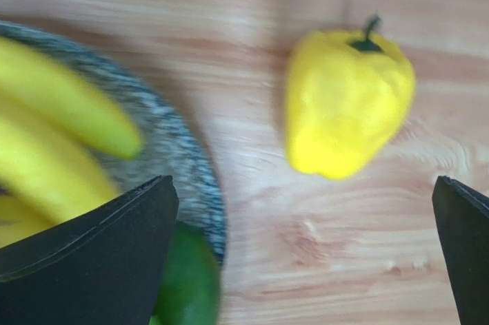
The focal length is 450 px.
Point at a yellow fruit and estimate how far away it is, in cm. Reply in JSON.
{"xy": [347, 100], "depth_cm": 24.3}
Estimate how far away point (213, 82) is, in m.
0.286
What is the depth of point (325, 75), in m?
0.240
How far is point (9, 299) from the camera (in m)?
0.067
